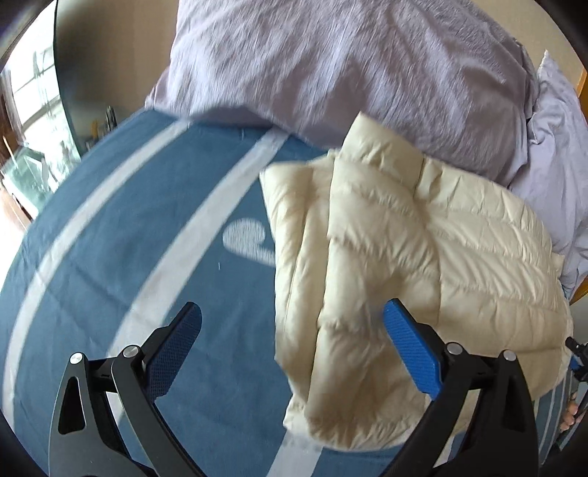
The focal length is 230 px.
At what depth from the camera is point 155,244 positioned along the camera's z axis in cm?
14.7

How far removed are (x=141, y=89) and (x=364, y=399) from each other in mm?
652

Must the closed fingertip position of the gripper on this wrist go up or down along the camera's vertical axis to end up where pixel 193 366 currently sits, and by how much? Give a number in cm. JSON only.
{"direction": "down", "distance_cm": 4.1}

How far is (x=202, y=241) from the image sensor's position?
0.513 ft

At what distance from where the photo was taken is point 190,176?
189 millimetres

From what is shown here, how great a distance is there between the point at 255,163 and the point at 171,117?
158mm

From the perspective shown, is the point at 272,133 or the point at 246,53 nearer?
the point at 246,53

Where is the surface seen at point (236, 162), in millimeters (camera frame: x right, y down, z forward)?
(-56, -76, 208)

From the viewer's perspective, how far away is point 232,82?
15.9 centimetres

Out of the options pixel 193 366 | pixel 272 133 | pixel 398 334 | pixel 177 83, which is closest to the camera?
pixel 398 334

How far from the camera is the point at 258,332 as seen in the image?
0.424 ft

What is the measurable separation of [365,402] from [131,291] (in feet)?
0.524

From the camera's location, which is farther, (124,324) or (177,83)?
(177,83)

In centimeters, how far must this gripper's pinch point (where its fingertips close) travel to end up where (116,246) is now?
14.3

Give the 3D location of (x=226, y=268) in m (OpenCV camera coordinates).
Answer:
(-0.046, 0.020, 0.149)

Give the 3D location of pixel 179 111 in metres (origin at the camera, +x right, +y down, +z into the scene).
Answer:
(-0.117, -0.131, 0.183)

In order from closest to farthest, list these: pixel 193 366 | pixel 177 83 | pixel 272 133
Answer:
pixel 193 366 < pixel 177 83 < pixel 272 133

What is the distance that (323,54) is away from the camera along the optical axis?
0.460 ft

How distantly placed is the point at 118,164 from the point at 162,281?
159mm

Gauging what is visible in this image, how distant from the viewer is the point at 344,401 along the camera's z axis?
0.084 meters

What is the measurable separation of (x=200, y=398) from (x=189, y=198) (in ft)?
0.498

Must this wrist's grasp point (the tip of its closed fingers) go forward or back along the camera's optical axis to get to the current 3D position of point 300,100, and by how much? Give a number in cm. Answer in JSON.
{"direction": "forward", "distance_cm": 3.7}

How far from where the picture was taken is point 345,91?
0.158m

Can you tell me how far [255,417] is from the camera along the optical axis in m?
0.098

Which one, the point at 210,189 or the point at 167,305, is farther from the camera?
the point at 210,189

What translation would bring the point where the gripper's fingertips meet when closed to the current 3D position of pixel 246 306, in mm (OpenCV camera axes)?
(-30, 8, 7)

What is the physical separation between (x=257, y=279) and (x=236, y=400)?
81 millimetres
